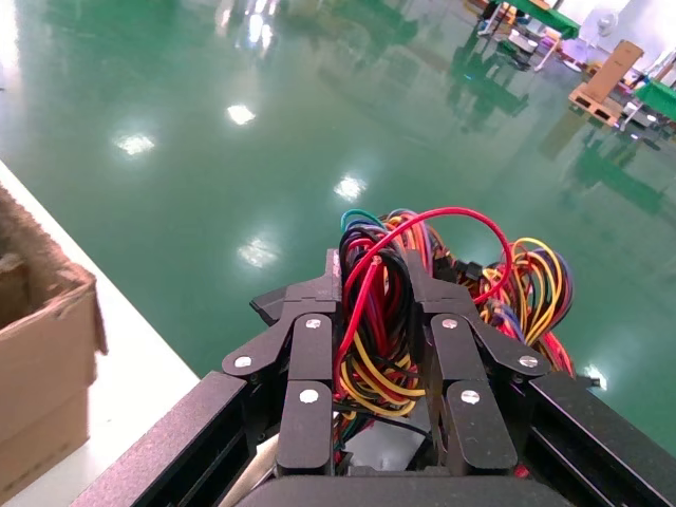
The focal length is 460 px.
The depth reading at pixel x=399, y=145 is 3.22m.
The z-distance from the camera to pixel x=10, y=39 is 2.31m.
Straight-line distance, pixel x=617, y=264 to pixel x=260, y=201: 2.64m.
